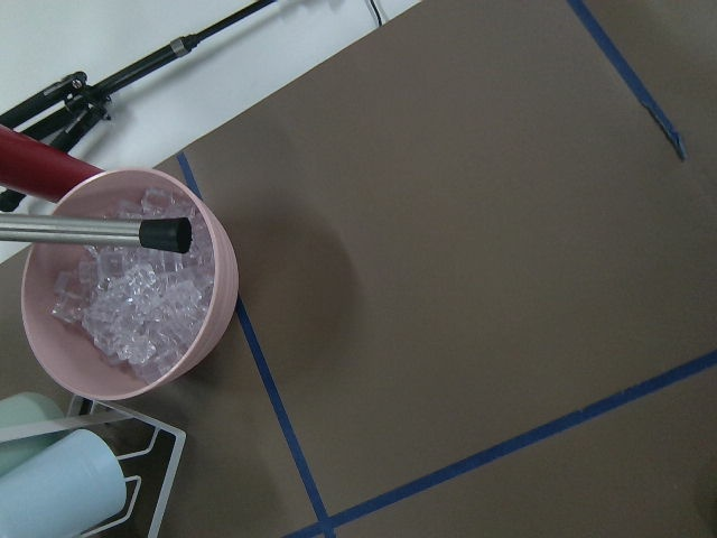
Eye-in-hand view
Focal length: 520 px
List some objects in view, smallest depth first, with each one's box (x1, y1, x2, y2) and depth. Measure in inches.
light blue cup: [0, 429, 127, 538], 15.1 in
light blue cup: [0, 392, 64, 476], 17.0 in
pink bowl: [21, 169, 239, 400], 18.1 in
red cylinder: [0, 126, 103, 202], 19.4 in
white dish rack: [0, 396, 186, 538], 20.3 in
black tripod: [0, 0, 277, 212], 26.7 in

